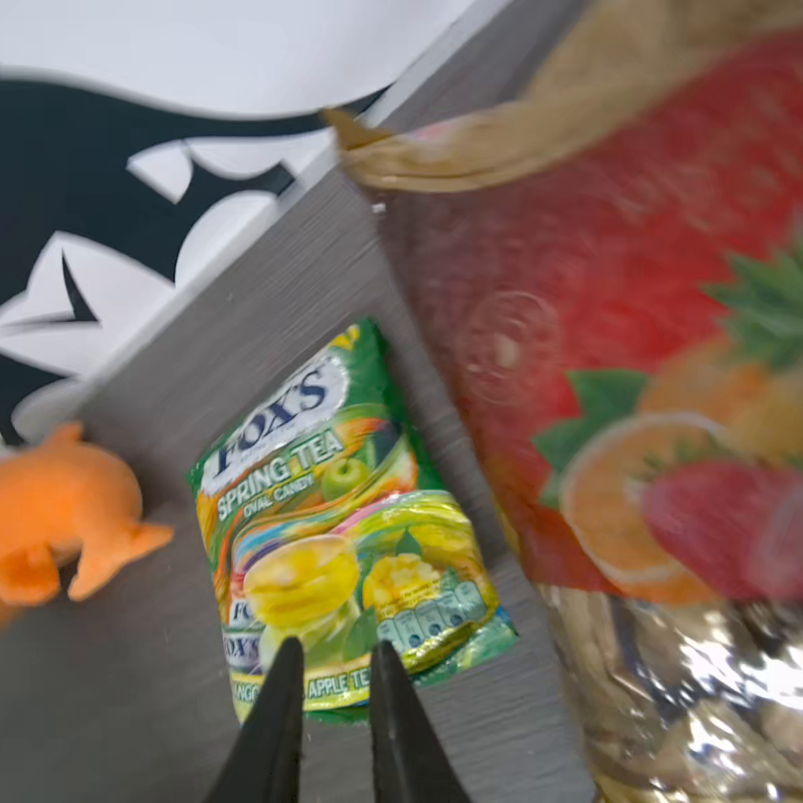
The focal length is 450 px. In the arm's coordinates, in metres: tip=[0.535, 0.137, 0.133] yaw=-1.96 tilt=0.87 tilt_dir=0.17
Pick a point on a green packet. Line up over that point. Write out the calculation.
Green packet: at (340, 545)
Spot straight below the gripper: (473, 601)
Error right in the picture ≈ -0.054 m
Error up in the picture ≈ 0.018 m
Picture right, in the arm's axes = (cos(yaw), sin(yaw)) = (cos(-1.96), sin(-1.96)) = (-0.379, -0.925)
Picture up, in the arm's axes = (-sin(yaw), cos(yaw)) = (0.925, -0.379)
Move = error right × picture right + error up × picture up = -0.054 × (-0.379, -0.925) + 0.018 × (0.925, -0.379) = (0.037, 0.043) m
Target = tip + move = (0.535, 0.137) + (0.037, 0.043) = (0.572, 0.180) m
Distance to move = √(0.037² + 0.043²) = 0.057 m
Already lined up (within 0.02 m)? 0.057 ≥ 0.02, so no
